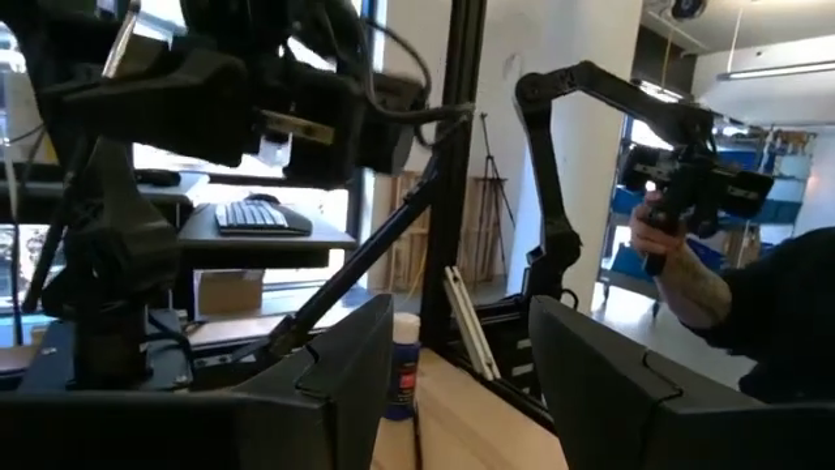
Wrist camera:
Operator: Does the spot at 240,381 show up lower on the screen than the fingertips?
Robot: yes
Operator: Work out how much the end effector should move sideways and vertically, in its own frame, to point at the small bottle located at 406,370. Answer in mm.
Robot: left by 25 millimeters, down by 193 millimeters
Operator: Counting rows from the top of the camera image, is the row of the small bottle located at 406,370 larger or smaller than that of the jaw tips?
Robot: larger
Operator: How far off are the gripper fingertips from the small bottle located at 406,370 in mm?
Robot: 303 millimeters
